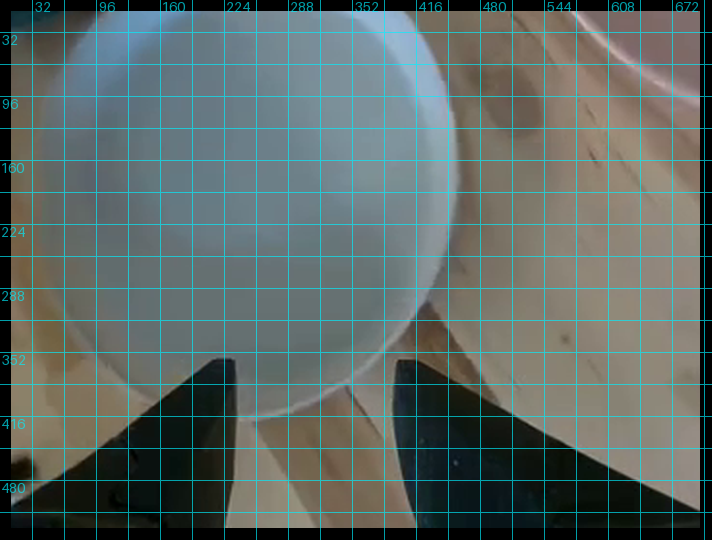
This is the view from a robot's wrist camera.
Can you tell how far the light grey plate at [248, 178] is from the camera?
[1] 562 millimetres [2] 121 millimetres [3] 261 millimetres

[3] 261 millimetres

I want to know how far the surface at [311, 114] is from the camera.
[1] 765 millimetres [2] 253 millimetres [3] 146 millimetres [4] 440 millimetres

[2] 253 millimetres

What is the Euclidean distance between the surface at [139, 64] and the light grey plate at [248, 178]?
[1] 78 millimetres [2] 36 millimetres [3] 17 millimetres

[1] 78 millimetres

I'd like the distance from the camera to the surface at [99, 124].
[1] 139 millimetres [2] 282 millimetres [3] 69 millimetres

[2] 282 millimetres

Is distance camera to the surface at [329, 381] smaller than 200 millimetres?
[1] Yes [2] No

[2] No

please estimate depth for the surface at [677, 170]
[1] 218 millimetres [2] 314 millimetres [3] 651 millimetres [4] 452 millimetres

[1] 218 millimetres

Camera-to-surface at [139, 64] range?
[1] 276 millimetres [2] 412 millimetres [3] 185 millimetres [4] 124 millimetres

[1] 276 millimetres

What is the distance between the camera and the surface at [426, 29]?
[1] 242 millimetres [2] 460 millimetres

[1] 242 millimetres

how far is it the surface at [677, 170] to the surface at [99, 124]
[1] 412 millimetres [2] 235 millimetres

[2] 235 millimetres

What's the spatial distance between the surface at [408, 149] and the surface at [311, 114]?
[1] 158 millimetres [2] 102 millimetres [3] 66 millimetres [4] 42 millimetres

[4] 42 millimetres

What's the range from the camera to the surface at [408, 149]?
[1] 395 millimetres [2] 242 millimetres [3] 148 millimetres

[2] 242 millimetres

